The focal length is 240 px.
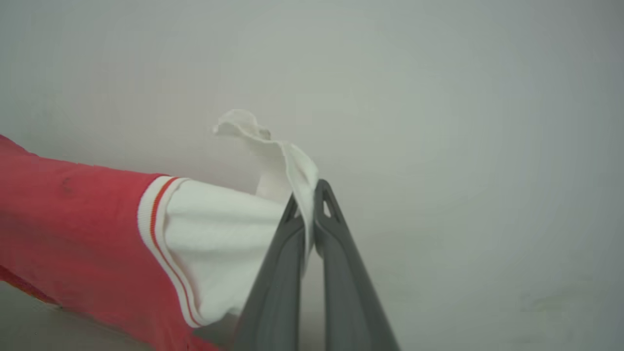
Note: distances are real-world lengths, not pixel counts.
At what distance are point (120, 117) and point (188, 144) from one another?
0.095 metres

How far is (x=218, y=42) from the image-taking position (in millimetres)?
256

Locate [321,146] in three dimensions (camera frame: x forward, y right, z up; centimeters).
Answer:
(28.6, 1.3, 3.2)

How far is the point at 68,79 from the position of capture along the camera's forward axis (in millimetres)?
287

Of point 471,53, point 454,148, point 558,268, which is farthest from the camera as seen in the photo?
point 558,268

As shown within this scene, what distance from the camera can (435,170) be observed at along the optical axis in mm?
283

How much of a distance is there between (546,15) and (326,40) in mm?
215

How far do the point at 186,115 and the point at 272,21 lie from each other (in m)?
0.148

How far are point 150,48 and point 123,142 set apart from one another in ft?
0.425

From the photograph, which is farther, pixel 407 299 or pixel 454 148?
pixel 407 299

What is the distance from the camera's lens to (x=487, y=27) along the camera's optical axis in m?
0.226

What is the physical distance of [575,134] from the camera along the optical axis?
251 mm

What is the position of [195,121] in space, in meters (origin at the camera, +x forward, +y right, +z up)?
(0.291, -0.141, 0.064)

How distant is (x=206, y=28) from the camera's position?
252 millimetres

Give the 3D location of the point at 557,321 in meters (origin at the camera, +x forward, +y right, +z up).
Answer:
(0.350, 0.393, -0.235)

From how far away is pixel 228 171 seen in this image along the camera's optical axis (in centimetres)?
31.1

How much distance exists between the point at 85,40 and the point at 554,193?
59.3cm

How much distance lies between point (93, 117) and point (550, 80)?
54.1 centimetres

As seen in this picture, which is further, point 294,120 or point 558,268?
point 558,268

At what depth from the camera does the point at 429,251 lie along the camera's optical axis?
12.75 inches

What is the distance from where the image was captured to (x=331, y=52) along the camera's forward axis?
250 mm

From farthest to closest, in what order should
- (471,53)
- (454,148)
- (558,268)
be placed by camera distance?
(558,268)
(454,148)
(471,53)

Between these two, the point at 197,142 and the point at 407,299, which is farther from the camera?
the point at 407,299
